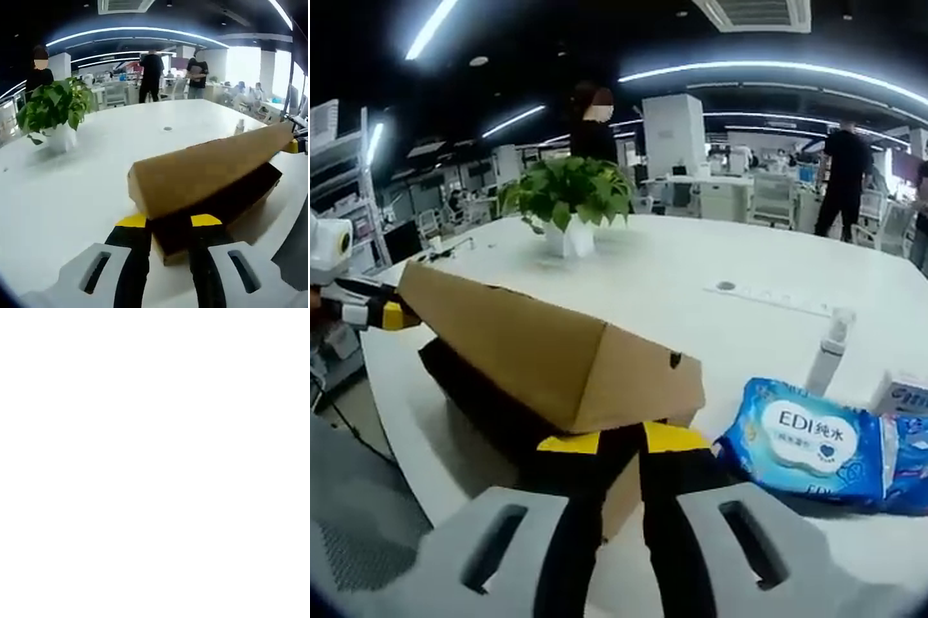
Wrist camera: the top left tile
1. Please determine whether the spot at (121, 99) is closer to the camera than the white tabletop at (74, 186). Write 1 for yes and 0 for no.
0
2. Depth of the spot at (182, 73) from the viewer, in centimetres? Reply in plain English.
Along the camera's viewing axis, the spot at (182, 73) is 333.4 cm out.
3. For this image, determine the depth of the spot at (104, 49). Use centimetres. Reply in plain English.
Measured from the camera, the spot at (104, 49) is 422.3 cm away.
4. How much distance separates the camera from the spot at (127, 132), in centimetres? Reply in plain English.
The camera is separated from the spot at (127, 132) by 59.5 cm.
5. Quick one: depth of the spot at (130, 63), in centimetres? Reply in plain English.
The spot at (130, 63) has a depth from the camera of 518.7 cm.
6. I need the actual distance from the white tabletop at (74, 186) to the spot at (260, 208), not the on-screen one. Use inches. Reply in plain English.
The segment joining the white tabletop at (74, 186) and the spot at (260, 208) has a length of 18.9 in.
